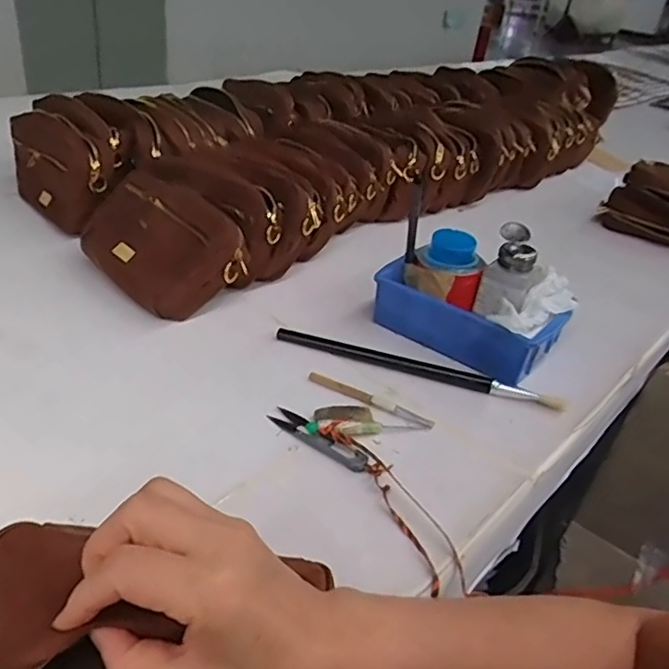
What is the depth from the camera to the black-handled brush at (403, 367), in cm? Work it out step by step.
Edges: (277, 332), (564, 404)
True size parallel to the image plane ≈ 30.5 cm
Apparent size = sqrt((564 - 277)^2 + (404 - 332)^2) = 296 px
Focal length ≈ 610 px
Depth = focal length * true size / apparent size = 610 * 30.5 / 296 = 62.9 cm
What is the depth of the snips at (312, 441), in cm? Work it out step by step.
Edges: (270, 415), (362, 471)
True size parallel to the image plane ≈ 9.4 cm
Apparent size = sqrt((362 - 270)^2 + (471 - 415)^2) = 108 px
Depth = focal length * true size / apparent size = 610 * 9.4 / 108 = 53.1 cm
